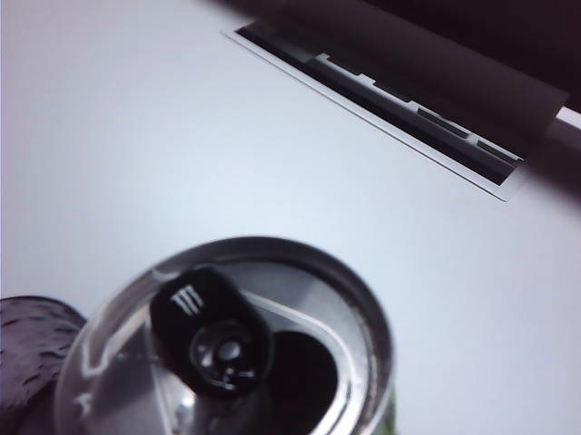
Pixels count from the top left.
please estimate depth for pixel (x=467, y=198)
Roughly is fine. 14 inches
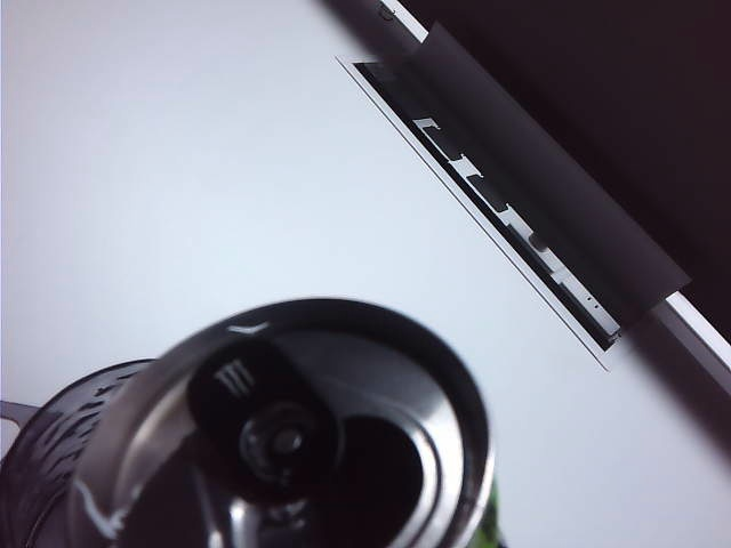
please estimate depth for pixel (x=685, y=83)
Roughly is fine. 17 inches
